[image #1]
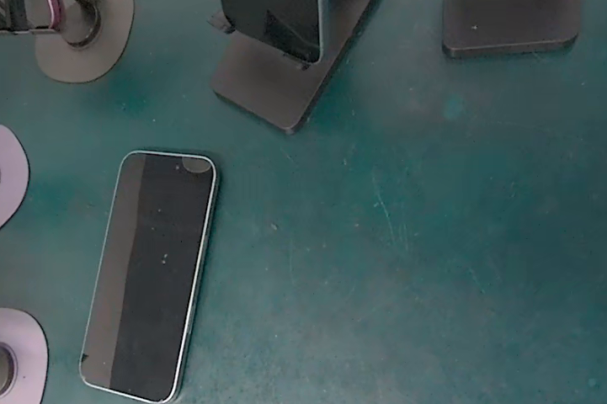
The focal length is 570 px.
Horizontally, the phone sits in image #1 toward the left.
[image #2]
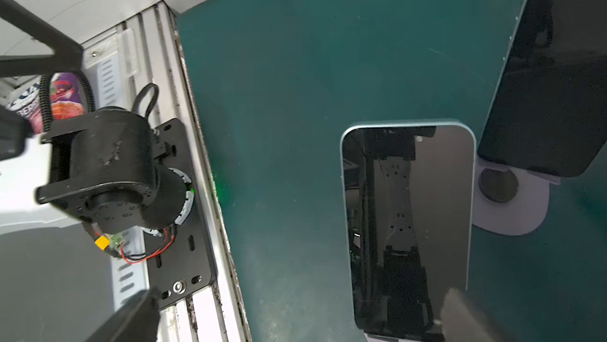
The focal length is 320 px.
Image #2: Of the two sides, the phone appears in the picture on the right.
